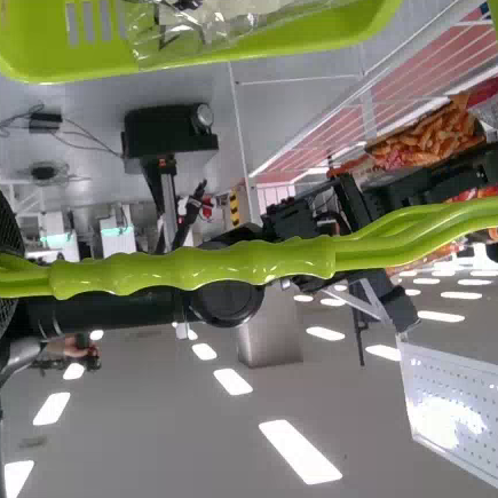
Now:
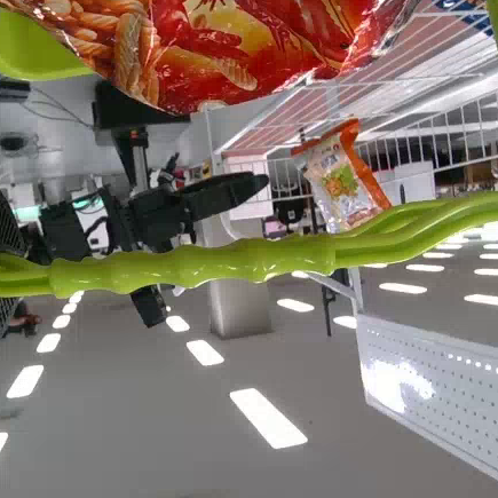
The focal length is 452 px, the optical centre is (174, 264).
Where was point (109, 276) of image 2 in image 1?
moved
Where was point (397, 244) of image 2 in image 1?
moved
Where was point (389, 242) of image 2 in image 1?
moved
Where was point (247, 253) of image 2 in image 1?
moved
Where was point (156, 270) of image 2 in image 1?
moved
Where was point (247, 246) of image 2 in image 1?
moved
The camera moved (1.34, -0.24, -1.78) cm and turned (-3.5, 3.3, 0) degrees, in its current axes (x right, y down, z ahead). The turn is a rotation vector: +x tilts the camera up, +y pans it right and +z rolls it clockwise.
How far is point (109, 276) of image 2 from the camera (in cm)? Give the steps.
In image 1: it moved, so can't triangulate
Estimated depth ≈ 14.0 cm
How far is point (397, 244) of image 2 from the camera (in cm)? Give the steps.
In image 1: it moved, so can't triangulate
Estimated depth ≈ 13.9 cm
